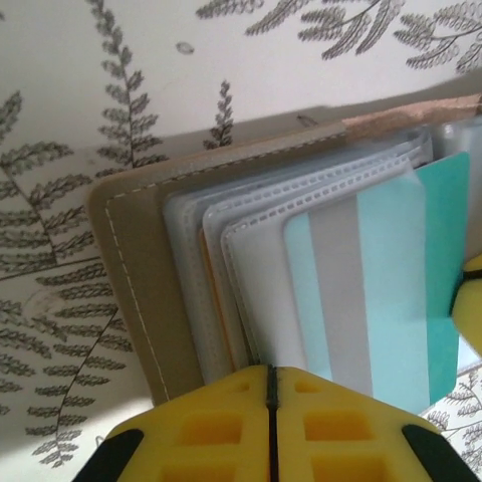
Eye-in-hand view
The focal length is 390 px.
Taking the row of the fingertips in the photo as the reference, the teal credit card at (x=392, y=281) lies above it.
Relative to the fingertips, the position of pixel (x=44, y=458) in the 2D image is lower.
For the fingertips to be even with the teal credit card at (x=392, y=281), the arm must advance 1.5 cm.
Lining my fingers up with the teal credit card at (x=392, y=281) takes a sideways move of 3.0 cm to the right.
